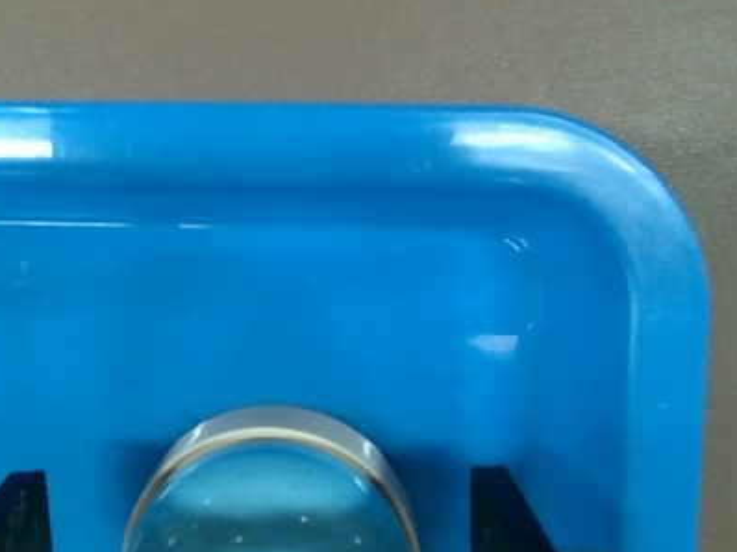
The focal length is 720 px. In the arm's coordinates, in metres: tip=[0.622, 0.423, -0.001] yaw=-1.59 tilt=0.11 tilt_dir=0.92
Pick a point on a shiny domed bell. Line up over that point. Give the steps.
Shiny domed bell: pixel (271, 551)
Where the gripper would land: (258, 480)
Offset right in the picture ≈ 0.008 m
Offset up in the picture ≈ 0.002 m
Picture right, in the arm's axes = (cos(yaw), sin(yaw)) = (cos(-1.59), sin(-1.59)) = (-0.019, -1.000)
Picture up, in the arm's axes = (-sin(yaw), cos(yaw)) = (1.000, -0.019)
Move = offset right · picture right + offset up · picture up = 0.008 · (-0.019, -1.000) + 0.002 · (1.000, -0.019) = (0.002, -0.008) m
Target = tip + move = (0.622, 0.423) + (0.002, -0.008) = (0.624, 0.415) m
Length of the move = √(0.002² + (-0.008)²) = 0.008 m
Lined up already (within 0.02 m)? 0.008 < 0.02, so yes
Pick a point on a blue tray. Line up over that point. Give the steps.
Blue tray: pixel (663, 289)
Where the gripper would land: (258, 480)
Offset right in the picture ≈ 0.077 m
Offset up in the picture ≈ 0.048 m
Picture right, in the arm's axes = (cos(yaw), sin(yaw)) = (cos(-1.59), sin(-1.59)) = (-0.019, -1.000)
Picture up, in the arm's axes = (-sin(yaw), cos(yaw)) = (1.000, -0.019)
Move = offset right · picture right + offset up · picture up = 0.077 · (-0.019, -1.000) + 0.048 · (1.000, -0.019) = (0.047, -0.078) m
Target = tip + move = (0.622, 0.423) + (0.047, -0.078) = (0.669, 0.345) m
Length of the move = √(0.047² + (-0.078)²) = 0.091 m
Lined up already (within 0.02 m)? 0.091 ≥ 0.02, so no
